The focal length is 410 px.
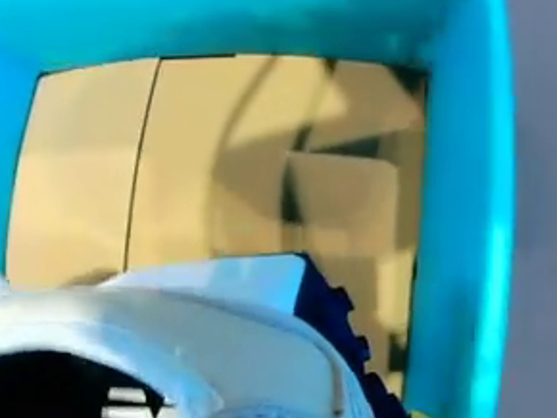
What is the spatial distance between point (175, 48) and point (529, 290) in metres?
0.33

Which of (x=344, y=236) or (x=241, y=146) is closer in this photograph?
(x=344, y=236)

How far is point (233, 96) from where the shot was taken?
0.30 metres

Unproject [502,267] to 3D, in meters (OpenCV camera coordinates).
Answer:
(0.077, 0.019, 0.124)

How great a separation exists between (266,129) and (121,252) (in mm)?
140

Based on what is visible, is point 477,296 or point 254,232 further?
point 254,232

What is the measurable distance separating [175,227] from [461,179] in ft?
0.65

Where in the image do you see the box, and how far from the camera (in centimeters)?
[225, 183], 28.7 centimeters

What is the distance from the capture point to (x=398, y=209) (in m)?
0.26

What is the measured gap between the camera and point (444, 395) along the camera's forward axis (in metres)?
0.15

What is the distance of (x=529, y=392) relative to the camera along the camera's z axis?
23.3 centimetres

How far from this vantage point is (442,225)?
0.20 meters

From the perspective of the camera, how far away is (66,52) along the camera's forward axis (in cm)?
30.3

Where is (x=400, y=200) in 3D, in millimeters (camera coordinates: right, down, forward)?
(81, -6, 265)

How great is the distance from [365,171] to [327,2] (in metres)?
0.12

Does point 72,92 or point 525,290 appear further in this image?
point 72,92

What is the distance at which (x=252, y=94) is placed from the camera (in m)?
0.29

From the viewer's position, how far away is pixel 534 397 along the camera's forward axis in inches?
9.10
